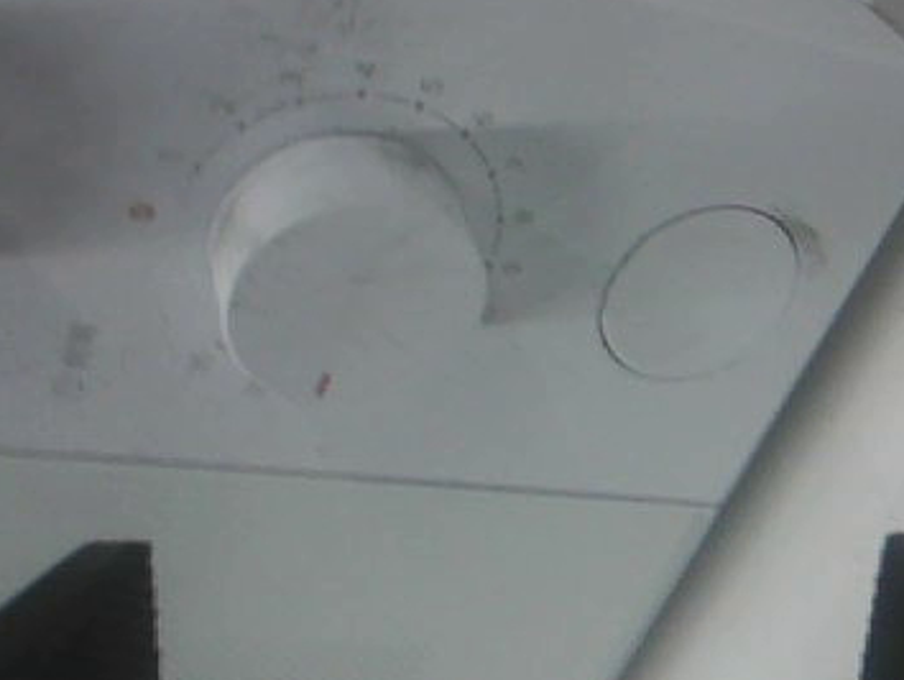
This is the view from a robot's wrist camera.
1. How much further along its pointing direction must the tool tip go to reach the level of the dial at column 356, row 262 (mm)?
57
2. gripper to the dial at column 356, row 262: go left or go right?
left
